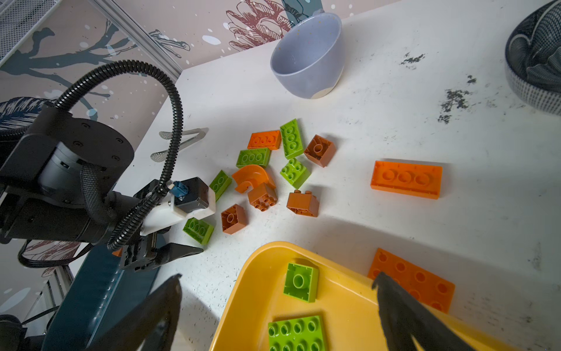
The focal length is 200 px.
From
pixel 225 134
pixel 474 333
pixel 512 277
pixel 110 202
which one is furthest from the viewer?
pixel 225 134

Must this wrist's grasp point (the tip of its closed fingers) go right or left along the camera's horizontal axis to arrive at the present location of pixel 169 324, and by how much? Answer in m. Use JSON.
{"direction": "left", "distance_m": 0.047}

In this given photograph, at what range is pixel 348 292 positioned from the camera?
0.21 m

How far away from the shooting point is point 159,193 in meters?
0.22

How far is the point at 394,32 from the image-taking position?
0.33 m

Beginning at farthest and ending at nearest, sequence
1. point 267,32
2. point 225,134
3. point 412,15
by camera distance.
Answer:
point 267,32
point 225,134
point 412,15

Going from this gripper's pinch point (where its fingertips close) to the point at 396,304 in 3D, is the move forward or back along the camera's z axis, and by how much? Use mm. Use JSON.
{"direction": "back", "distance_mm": 18}

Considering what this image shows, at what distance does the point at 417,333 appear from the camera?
0.07 metres

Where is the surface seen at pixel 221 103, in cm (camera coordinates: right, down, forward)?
(-15.3, -16.6, 51.3)

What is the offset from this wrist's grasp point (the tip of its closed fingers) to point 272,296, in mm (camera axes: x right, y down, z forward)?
(-8, 90, 145)

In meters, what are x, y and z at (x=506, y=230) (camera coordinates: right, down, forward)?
(0.197, 0.048, 0.171)

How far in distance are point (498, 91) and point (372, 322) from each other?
267 mm

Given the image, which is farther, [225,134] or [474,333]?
[225,134]

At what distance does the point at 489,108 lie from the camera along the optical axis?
0.705 feet

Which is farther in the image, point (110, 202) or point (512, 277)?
point (110, 202)

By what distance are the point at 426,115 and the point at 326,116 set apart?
134 millimetres

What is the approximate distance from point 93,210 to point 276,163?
9.18 inches

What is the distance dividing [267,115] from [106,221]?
292 mm

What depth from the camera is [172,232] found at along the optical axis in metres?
0.40

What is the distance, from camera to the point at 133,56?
2.289 feet

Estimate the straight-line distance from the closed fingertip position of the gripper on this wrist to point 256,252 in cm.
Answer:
11.9

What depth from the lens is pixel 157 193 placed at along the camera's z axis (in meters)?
0.22

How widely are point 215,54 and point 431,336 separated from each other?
77.1cm

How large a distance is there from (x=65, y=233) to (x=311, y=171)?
288 millimetres

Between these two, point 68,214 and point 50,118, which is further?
point 68,214

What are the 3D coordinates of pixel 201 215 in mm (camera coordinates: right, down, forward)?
(-102, 53, 254)

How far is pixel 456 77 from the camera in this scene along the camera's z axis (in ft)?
0.81
